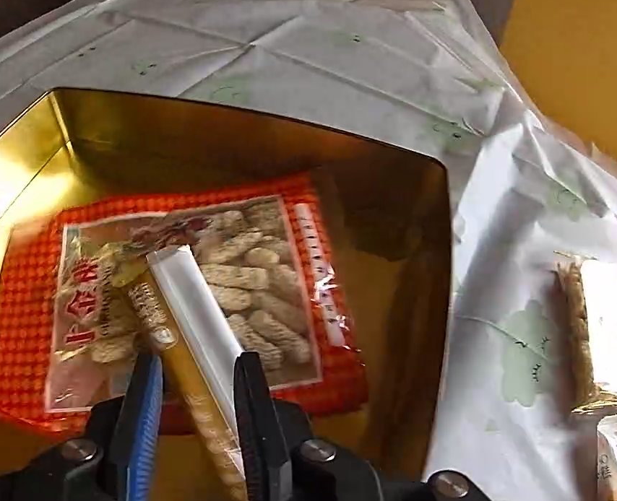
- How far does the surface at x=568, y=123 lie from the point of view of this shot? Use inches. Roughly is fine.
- approximately 31 in
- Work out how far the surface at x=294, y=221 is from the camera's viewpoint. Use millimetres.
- approximately 243 mm
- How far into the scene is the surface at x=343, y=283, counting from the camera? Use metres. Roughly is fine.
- approximately 0.22 m
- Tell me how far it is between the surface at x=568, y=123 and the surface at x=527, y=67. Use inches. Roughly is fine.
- approximately 5 in
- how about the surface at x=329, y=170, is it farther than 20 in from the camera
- no
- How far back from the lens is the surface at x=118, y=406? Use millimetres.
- approximately 87 mm
